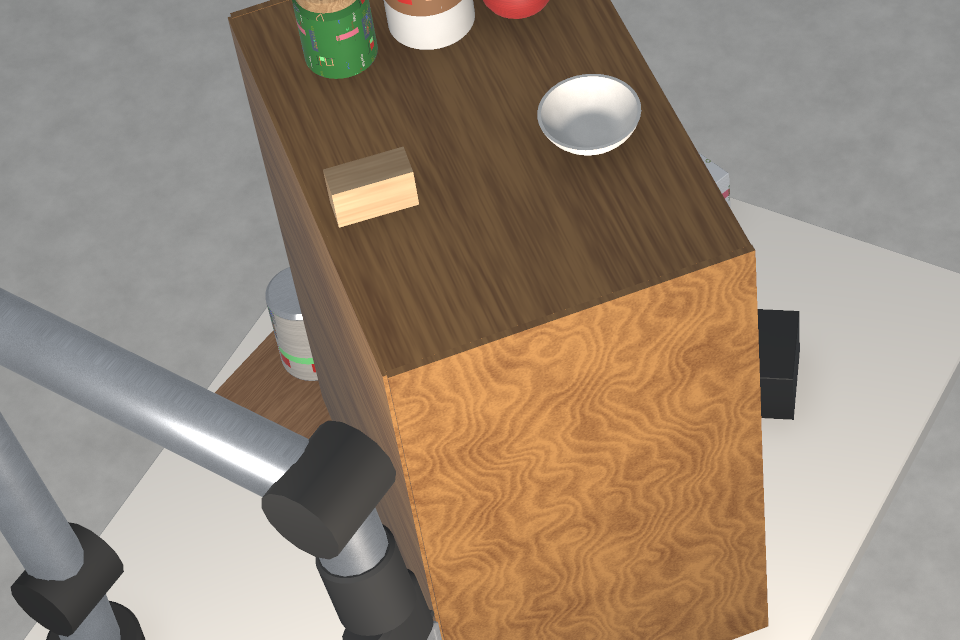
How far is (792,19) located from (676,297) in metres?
2.02

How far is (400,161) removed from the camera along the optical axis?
83.37 inches

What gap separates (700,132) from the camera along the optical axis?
389.4 cm

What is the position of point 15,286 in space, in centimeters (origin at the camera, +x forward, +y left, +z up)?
(384.5, 68.0, 4.9)

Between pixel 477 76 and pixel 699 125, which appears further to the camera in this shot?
pixel 699 125

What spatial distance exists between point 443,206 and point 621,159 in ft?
0.49

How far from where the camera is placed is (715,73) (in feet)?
13.01

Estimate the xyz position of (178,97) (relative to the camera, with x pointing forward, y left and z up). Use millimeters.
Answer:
(4053, 465, 343)

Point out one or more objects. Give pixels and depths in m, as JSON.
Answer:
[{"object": "bowl", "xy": [589, 113], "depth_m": 2.178}]

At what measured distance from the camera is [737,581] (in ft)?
7.96

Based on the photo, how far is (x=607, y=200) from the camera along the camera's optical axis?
2121mm

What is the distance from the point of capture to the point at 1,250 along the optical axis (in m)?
3.89

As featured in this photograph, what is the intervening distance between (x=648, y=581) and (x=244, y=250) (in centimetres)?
158.8

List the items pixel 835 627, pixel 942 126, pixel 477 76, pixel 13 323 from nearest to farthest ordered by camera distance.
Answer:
pixel 13 323 < pixel 477 76 < pixel 835 627 < pixel 942 126

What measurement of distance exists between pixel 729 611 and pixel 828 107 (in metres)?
1.58

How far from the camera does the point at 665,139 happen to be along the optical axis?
2.16m

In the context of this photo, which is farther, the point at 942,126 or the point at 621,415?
the point at 942,126

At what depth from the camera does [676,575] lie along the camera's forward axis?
93.76 inches
